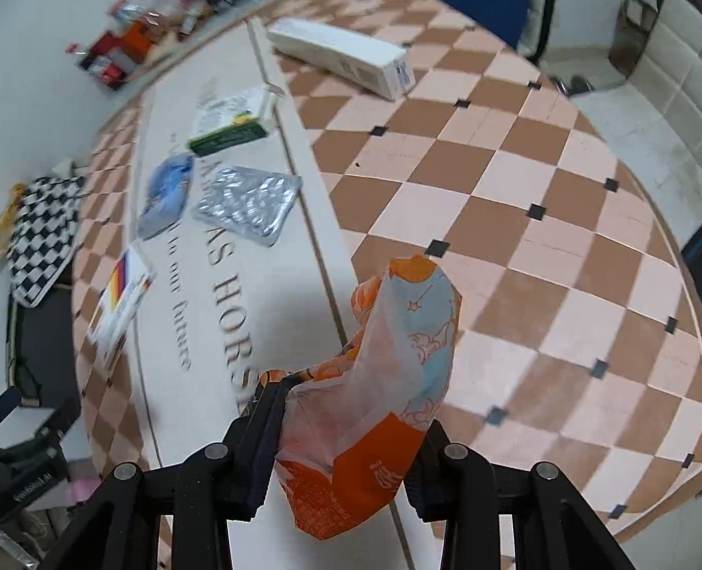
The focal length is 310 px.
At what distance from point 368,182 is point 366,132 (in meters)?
0.057

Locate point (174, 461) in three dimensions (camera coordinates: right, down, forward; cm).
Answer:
(-17.7, 17.4, 24.4)

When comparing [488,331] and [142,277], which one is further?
[142,277]

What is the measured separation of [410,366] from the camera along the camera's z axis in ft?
0.225

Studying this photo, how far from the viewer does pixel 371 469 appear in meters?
0.071

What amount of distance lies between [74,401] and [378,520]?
3.750 feet

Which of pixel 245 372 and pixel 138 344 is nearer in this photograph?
pixel 245 372

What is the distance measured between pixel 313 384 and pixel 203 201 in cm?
27.9

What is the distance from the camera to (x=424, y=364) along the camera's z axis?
0.223 ft

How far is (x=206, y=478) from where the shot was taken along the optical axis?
0.189ft

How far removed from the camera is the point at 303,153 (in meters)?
0.282

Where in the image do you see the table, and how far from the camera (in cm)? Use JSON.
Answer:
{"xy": [516, 195], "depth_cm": 21.5}

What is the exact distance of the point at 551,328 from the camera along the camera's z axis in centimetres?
18.6

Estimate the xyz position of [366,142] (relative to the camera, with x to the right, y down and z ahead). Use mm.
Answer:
(15, -129, 264)

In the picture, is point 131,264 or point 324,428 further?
point 131,264

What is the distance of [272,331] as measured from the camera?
245mm

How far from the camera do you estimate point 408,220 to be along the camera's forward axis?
0.235 metres

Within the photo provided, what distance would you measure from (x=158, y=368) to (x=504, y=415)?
1.039 ft

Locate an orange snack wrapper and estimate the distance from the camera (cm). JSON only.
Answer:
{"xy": [378, 398], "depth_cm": 7.2}
